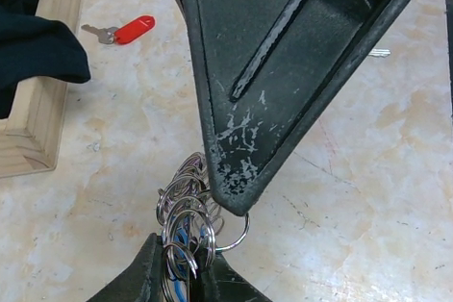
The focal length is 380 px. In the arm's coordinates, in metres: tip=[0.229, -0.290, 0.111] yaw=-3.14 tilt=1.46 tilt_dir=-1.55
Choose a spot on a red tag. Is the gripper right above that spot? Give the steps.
Red tag: pixel (142, 24)
Going straight down, the gripper lands at: (183, 246)
Error right in the picture ≈ -0.061 m
Error up in the picture ≈ 0.296 m
Picture right, in the arm's axes = (cos(yaw), sin(yaw)) = (cos(-3.14), sin(-3.14)) = (-1.000, -0.002)
Picture up, in the arm's axes = (-sin(yaw), cos(yaw)) = (0.002, -1.000)
Move = error right × picture right + error up × picture up = -0.061 × (-1.000, -0.002) + 0.296 × (0.002, -1.000) = (0.062, -0.296) m
Goal = tip + move = (0.229, -0.290) + (0.062, -0.296) = (0.291, -0.586) m
Distance to move = √(0.062² + (-0.296)²) = 0.302 m
Lined up (within 0.02 m)? 0.302 ≥ 0.02, so no
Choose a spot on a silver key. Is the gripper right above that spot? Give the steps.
Silver key: pixel (104, 34)
Going straight down, the gripper lands at: (183, 246)
Error right in the picture ≈ -0.103 m
Error up in the picture ≈ 0.292 m
Picture right, in the arm's axes = (cos(yaw), sin(yaw)) = (cos(-3.14), sin(-3.14)) = (-1.000, -0.002)
Picture up, in the arm's axes = (-sin(yaw), cos(yaw)) = (0.002, -1.000)
Move = error right × picture right + error up × picture up = -0.103 × (-1.000, -0.002) + 0.292 × (0.002, -1.000) = (0.104, -0.292) m
Goal = tip + move = (0.229, -0.290) + (0.104, -0.292) = (0.333, -0.582) m
Distance to move = √(0.104² + (-0.292)²) = 0.310 m
Lined up (within 0.02 m)? 0.310 ≥ 0.02, so no
